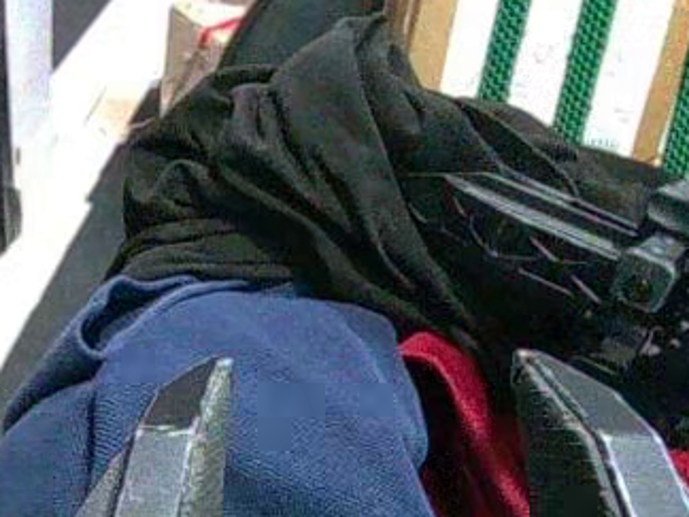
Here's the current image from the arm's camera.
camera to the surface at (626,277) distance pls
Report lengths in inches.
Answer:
~8.7 inches.
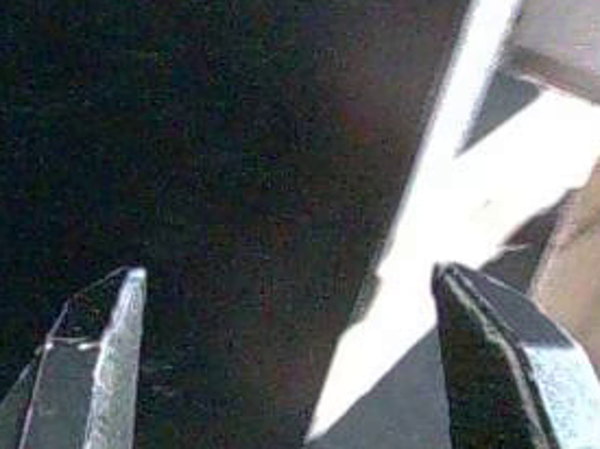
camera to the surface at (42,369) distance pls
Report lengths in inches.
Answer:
~3.3 inches.
